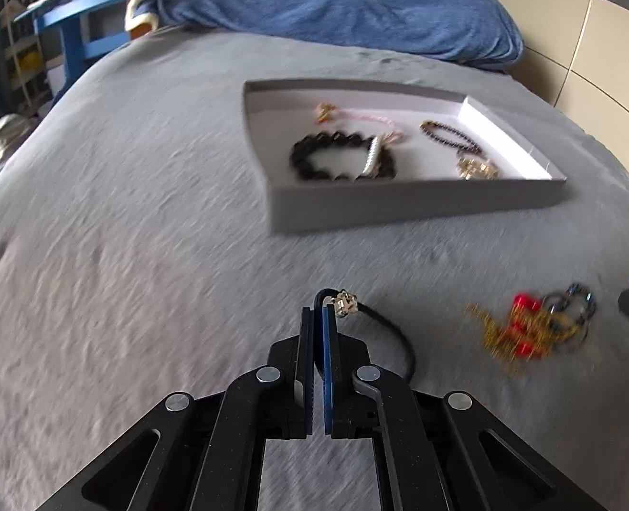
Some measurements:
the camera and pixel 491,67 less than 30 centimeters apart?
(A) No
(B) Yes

(A)

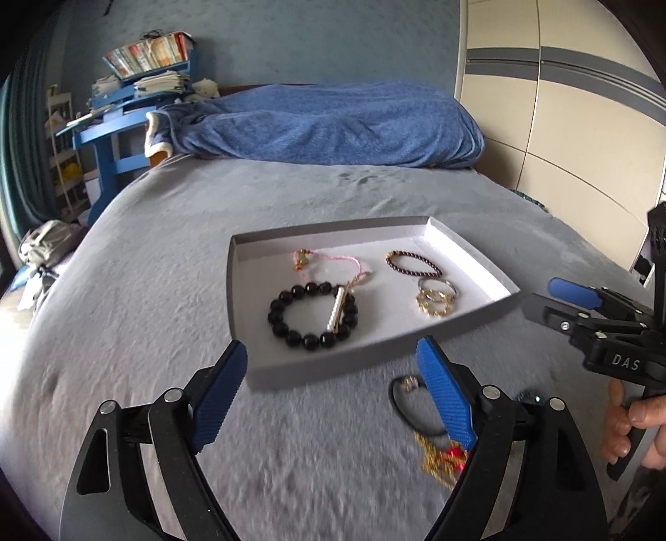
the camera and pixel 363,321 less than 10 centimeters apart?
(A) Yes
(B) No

(B)

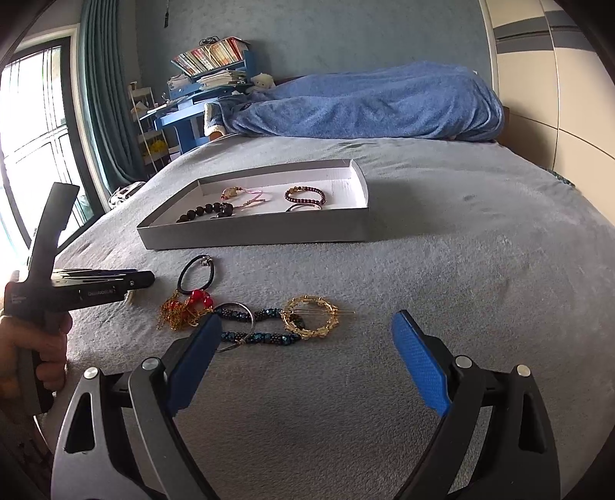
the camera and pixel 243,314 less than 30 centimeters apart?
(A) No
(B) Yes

(B)

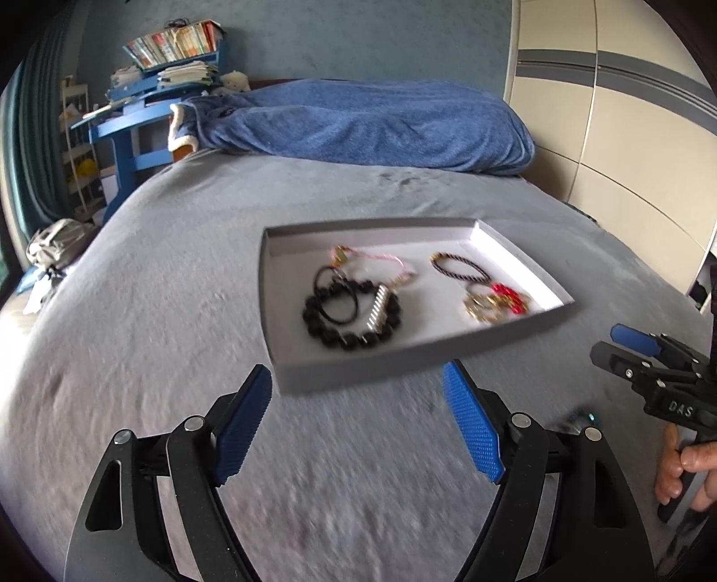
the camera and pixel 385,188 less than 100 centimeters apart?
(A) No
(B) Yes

(B)

